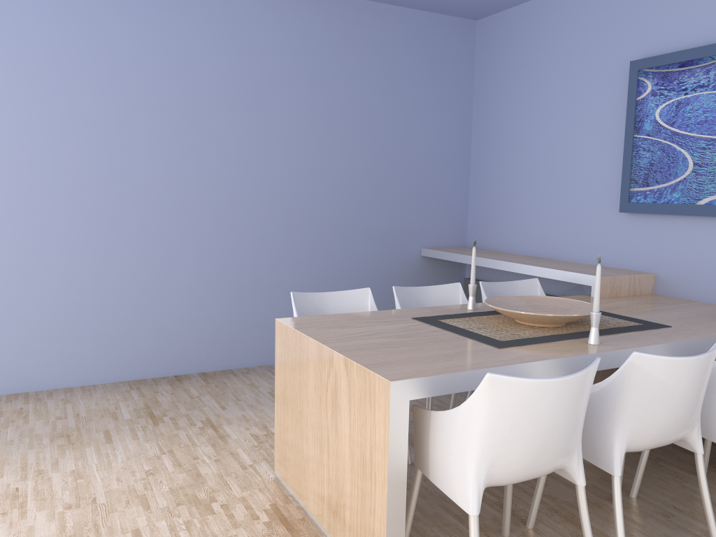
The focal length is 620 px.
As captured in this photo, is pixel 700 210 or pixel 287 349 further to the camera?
pixel 700 210

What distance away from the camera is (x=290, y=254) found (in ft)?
15.0

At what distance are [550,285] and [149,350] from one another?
2831 mm

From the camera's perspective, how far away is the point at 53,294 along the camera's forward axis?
3861 mm

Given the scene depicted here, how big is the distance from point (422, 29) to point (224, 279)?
247cm

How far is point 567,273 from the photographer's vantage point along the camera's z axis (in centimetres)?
369

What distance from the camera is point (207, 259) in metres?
4.28

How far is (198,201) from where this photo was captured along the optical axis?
4.20m

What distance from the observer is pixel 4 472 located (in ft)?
9.10

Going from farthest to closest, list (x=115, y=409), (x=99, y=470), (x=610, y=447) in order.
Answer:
(x=115, y=409)
(x=99, y=470)
(x=610, y=447)

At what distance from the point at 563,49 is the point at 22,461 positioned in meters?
4.06

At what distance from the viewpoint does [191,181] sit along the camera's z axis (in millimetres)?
4169

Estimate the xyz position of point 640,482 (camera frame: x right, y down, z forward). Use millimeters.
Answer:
(1213, 916, 2658)

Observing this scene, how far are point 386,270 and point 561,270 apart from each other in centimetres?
157

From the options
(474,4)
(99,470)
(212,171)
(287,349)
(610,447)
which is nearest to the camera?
(610,447)

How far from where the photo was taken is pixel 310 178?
15.0 ft

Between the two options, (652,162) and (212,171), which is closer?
(652,162)

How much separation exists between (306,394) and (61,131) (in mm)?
2472

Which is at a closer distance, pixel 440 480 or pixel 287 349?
pixel 440 480

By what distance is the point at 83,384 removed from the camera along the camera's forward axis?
4.00 meters

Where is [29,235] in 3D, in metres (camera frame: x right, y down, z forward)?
(-2.00, -0.20, 3.76)

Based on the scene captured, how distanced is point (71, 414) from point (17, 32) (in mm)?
2234

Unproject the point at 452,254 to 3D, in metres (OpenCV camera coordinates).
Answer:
(0.71, -0.11, 4.71)
